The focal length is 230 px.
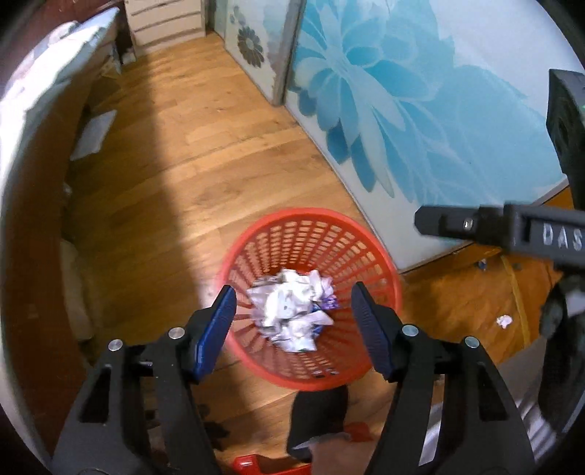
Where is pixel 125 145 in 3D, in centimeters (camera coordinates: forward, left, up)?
(61.7, 61.6, 33.0)

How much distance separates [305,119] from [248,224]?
422 mm

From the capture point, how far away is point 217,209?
1.944 ft

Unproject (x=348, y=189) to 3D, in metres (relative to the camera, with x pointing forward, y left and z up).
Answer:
(0.672, -0.173, 0.141)

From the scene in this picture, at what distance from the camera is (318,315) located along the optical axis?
0.456 m

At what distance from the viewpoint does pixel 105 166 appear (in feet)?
1.883

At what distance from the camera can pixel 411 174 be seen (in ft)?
1.431

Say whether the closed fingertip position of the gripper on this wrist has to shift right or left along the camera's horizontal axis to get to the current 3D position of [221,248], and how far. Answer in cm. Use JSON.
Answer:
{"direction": "left", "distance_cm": 18.2}

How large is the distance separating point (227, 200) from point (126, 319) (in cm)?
43.9

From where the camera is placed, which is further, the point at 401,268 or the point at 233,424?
the point at 401,268

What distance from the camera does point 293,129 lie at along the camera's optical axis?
749 mm

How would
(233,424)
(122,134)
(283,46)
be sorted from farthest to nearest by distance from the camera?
1. (122,134)
2. (283,46)
3. (233,424)

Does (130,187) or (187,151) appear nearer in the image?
(130,187)

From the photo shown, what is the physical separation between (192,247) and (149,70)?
113.5 centimetres

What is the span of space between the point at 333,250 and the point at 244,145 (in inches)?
18.43

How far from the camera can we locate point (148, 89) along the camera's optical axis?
74.7cm

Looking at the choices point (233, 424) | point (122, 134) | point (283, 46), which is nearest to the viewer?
point (233, 424)

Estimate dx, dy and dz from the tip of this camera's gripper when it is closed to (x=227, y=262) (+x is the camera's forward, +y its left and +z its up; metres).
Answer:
(0.173, 0.091, -0.004)

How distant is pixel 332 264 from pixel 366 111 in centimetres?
37.1

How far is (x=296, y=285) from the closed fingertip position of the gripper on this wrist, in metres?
0.348

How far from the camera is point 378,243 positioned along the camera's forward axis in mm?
355

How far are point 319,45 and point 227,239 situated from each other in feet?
1.972

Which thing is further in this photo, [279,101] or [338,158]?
[279,101]

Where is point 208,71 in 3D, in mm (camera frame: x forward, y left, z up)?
(842, 414, 810)

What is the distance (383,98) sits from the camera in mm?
400

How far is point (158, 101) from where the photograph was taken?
0.721 metres

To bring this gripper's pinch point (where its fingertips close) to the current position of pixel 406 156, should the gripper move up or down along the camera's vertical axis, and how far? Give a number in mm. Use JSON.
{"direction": "up", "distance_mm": 206}
